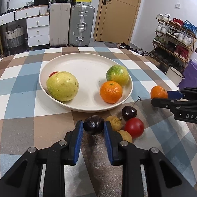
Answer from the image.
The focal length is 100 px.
Less than 200 mm from the camera: is that where the dark plum near (94, 126) is? True or false?
Answer:
True.
what depth is the plate near (86, 62) at
Answer:
About 316 mm.
closest to cam between the spot at pixel (24, 51) and the spot at pixel (106, 128)?
Answer:
The spot at pixel (106, 128).
